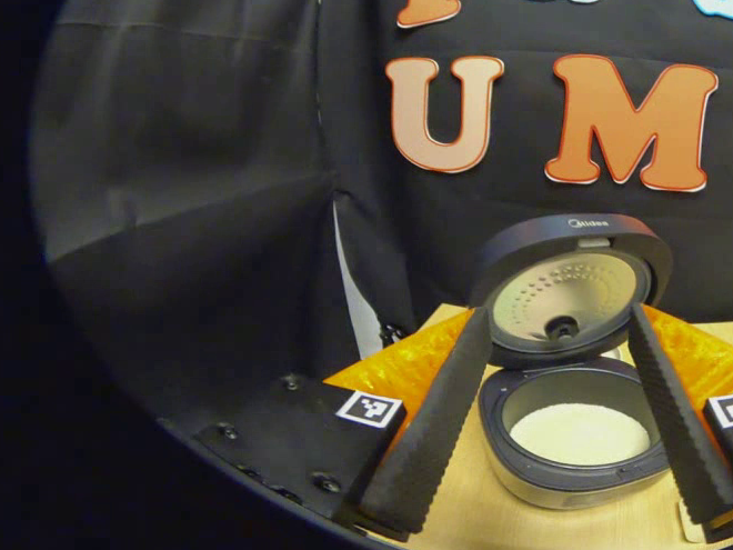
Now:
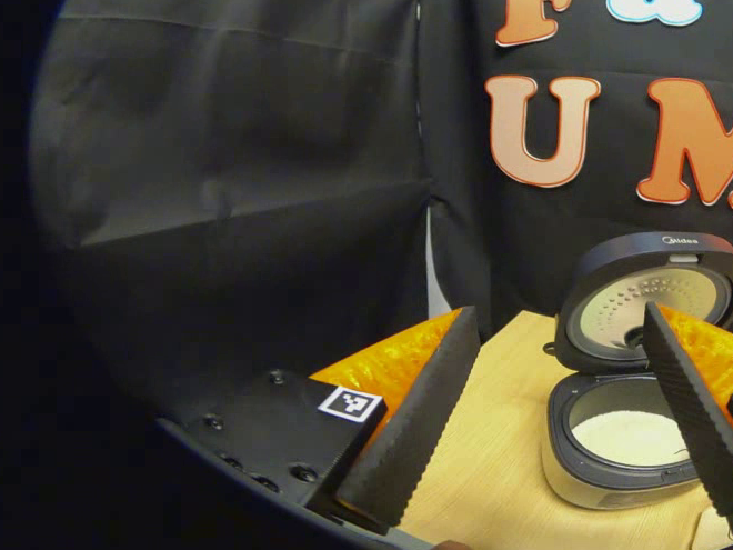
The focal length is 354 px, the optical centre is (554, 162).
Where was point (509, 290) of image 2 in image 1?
[427, 284]
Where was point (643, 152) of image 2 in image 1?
[550, 132]
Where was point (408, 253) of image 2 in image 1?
[318, 252]
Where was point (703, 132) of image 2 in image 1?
[611, 109]
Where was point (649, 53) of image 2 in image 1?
[555, 31]
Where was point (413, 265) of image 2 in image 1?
[325, 263]
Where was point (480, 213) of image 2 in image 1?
[387, 204]
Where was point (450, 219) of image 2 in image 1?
[357, 212]
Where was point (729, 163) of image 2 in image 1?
[639, 140]
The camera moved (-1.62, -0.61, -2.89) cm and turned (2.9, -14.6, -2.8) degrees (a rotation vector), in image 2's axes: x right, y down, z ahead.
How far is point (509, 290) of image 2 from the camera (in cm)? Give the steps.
In image 1: (427, 284)
Lens distortion: too large to triangulate
Estimated depth: about 107.0 cm
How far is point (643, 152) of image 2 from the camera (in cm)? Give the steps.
In image 1: (550, 132)
Lens distortion: small
Corrected for the turn = (550, 132) rotated by (-2.9, 14.6, 2.8) degrees = (643, 152)
Disparity in x = 643 - 643 = 0 px, too small to triangulate
Estimated depth: about 78.3 cm
